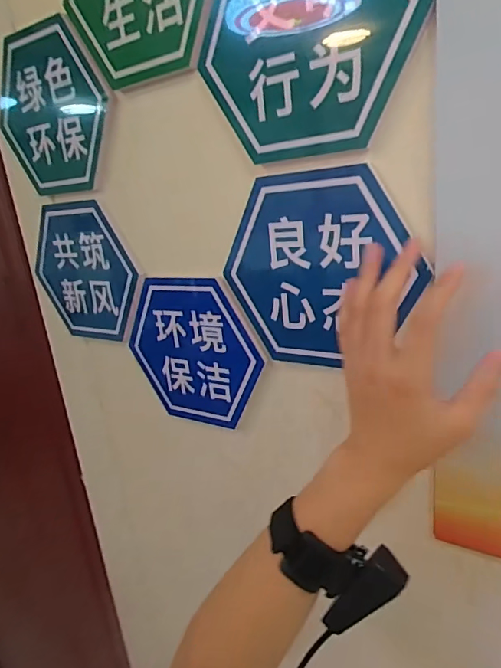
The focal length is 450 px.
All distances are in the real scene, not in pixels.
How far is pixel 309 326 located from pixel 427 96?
0.681 ft

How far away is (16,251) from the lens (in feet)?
2.190

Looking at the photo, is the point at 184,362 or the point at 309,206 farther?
the point at 184,362

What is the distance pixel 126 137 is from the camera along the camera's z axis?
50.5 cm

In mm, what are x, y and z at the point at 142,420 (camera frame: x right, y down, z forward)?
(-166, 133, 686)

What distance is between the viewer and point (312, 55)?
0.353 metres

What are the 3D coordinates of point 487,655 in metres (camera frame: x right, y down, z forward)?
(0.233, 0.316, 0.442)

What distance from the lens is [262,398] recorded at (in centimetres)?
49.5

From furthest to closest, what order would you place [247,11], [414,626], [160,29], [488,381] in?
[414,626] → [160,29] → [247,11] → [488,381]

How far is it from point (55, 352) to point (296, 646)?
534mm

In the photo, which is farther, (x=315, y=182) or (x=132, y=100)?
(x=132, y=100)

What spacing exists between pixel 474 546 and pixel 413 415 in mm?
201

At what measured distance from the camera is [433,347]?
0.954 feet

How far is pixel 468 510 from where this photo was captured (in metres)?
0.396

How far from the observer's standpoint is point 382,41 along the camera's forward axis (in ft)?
1.069

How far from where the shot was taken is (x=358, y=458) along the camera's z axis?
1.064 ft

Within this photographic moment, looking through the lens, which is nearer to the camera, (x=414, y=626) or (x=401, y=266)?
(x=401, y=266)

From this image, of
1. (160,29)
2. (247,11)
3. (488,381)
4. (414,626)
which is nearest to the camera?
(488,381)

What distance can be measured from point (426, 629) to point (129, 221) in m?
0.546

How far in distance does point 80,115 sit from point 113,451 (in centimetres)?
47.6

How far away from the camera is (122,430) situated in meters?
0.696

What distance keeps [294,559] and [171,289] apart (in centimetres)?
31.1

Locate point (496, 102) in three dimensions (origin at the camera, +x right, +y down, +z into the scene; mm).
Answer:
(165, -156, 302)
